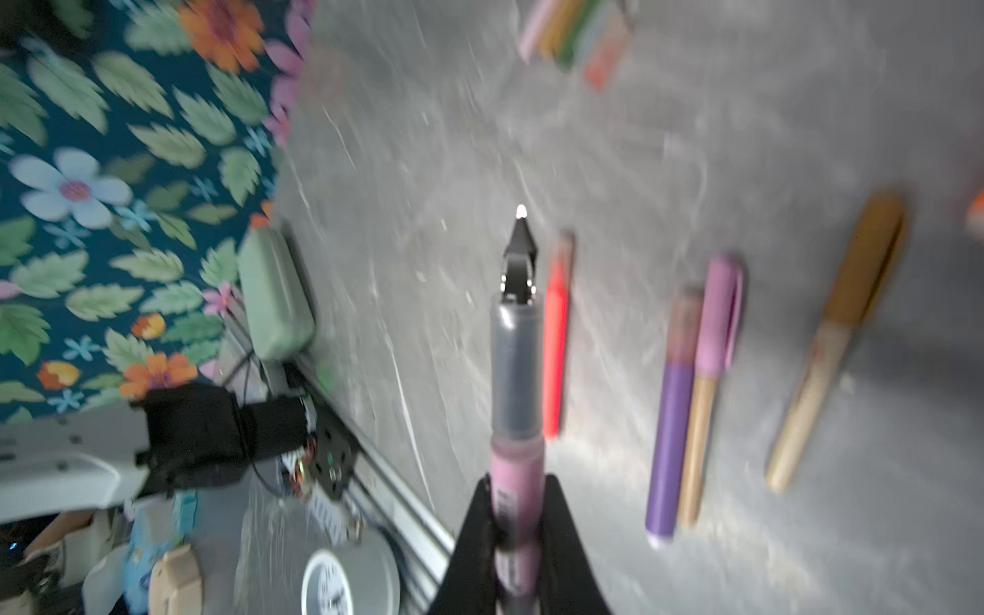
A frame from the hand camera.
In the camera's frame, moving the pink cap located at (725,276) to where the purple pen located at (684,316) is takes 16 mm to the left, 20 mm down and 10 mm forward.
The red pen located at (558,291), compared to the pink cap located at (725,276), appears on the left side in the image.
